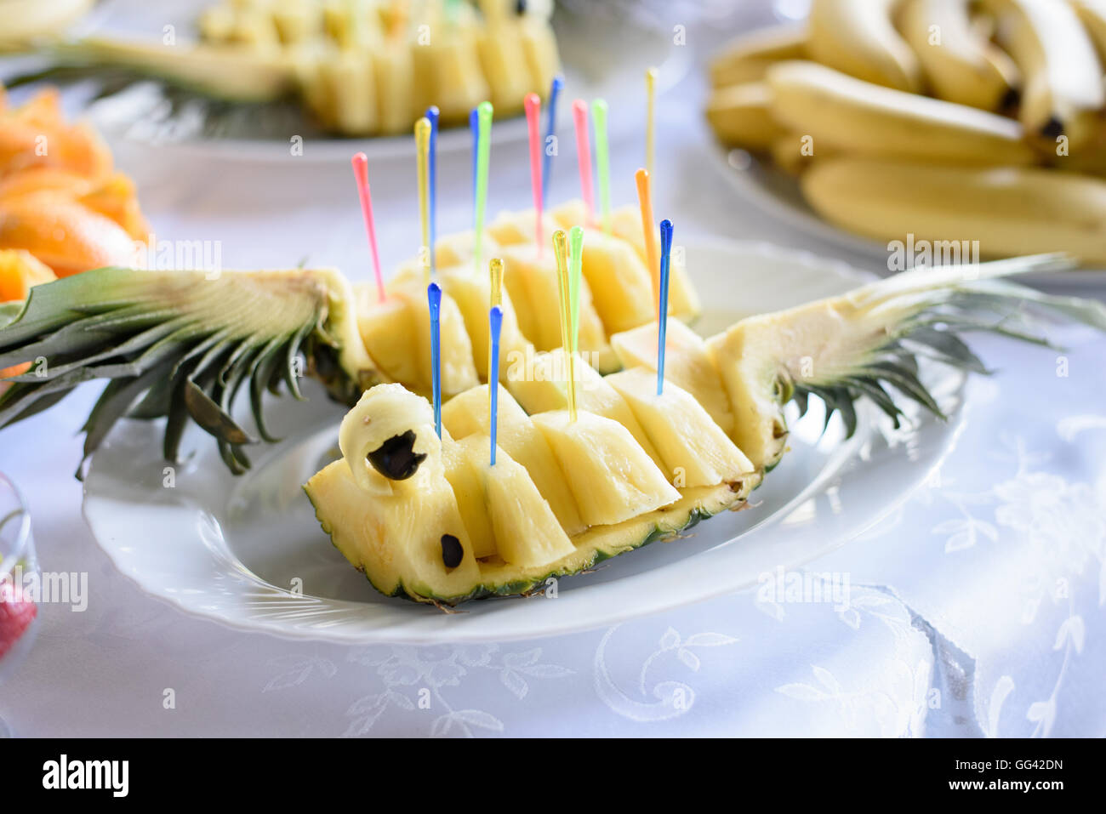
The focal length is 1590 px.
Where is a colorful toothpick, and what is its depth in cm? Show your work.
Location: (567, 315)
Edges: (560, 229), (573, 419)
Size in the image = √((573 − 560)² + (419 − 229)²) = 190 px
Real size ≈ 6.4 cm
Depth = focal length × real size / size in the image = 1590 × 6.4 / 190 = 53.6 cm
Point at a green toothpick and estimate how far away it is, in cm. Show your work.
Location: (482, 177)
Edges: (478, 272), (485, 102)
Size in the image = √((485 − 478)² + (272 − 102)²) = 170 px
Real size ≈ 6.4 cm
Depth = focal length × real size / size in the image = 1590 × 6.4 / 170 = 59.9 cm
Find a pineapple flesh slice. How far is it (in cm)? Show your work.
Location: (398, 533)
Edges: (305, 485), (478, 579)
Size in the image = √((478 − 305)² + (579 − 485)²) = 197 px
Real size ≈ 6.4 cm
Depth = focal length × real size / size in the image = 1590 × 6.4 / 197 = 51.7 cm
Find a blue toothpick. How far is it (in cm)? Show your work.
Location: (664, 305)
Edges: (659, 394), (666, 219)
Size in the image = √((666 − 659)² + (394 − 219)²) = 175 px
Real size ≈ 6.0 cm
Depth = focal length × real size / size in the image = 1590 × 6.0 / 175 = 54.5 cm
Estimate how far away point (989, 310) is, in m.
0.611
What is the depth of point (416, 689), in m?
0.517
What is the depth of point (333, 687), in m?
0.518
